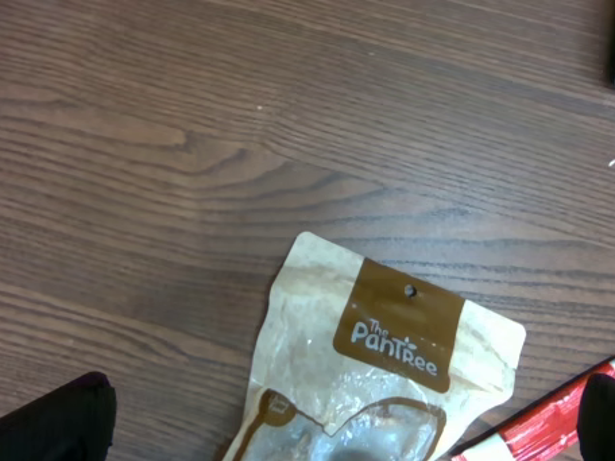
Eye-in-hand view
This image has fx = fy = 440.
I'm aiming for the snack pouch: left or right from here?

Right.

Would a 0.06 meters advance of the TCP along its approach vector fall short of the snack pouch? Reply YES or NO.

YES.

